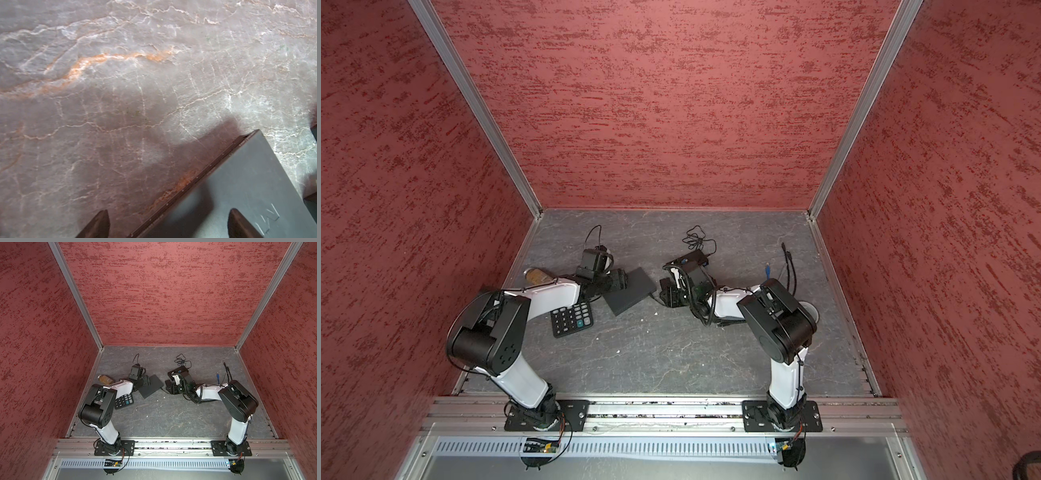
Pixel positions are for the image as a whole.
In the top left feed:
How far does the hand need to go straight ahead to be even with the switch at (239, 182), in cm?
2.4 centimeters

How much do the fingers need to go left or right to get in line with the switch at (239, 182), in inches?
2.0 inches to the right

